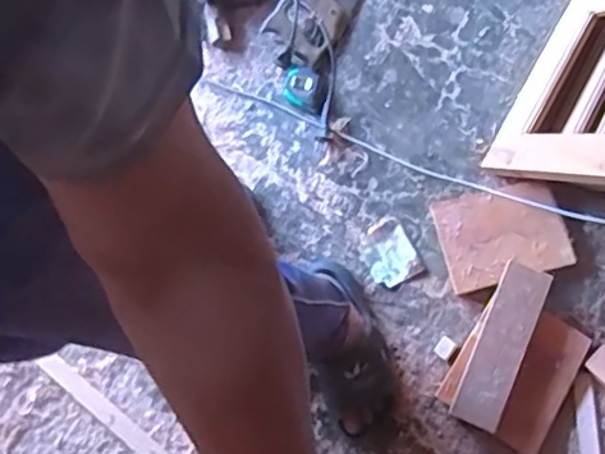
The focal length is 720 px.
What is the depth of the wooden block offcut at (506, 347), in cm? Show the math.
Endpoints: (530, 268), (470, 425)
Physical size: about 26.0 cm
Size in pixels = sqrt((530 - 470)^2 + (425 - 268)^2) = 168 px
Depth = focal length * physical size / size in pixels = 720 * 26.0 / 168 = 111.4 cm
